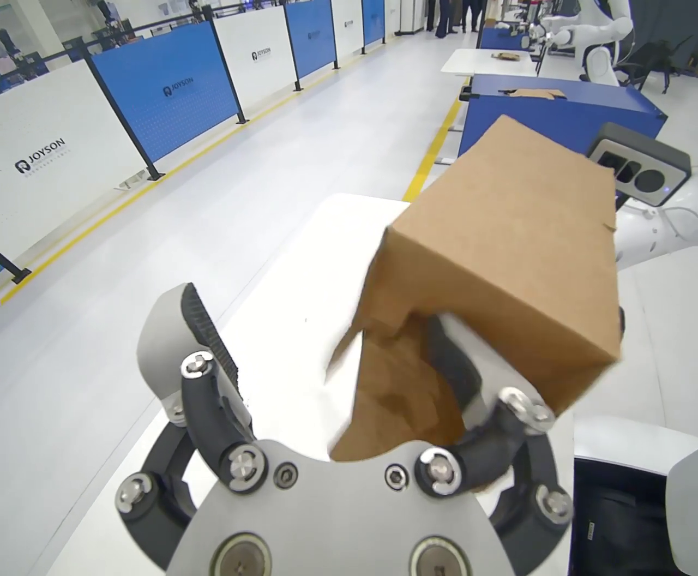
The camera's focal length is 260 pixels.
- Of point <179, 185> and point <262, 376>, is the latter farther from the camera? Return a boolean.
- false
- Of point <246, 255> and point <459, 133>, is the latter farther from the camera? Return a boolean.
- true
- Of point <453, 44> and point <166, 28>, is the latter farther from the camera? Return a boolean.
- false
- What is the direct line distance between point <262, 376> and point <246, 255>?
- That's roughly 1.39 m.
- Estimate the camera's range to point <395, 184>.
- It's 2.04 m away.
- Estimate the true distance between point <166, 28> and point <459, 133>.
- roughly 3.08 m
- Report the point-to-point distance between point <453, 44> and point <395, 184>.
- Roughly 5.05 m in a straight line.
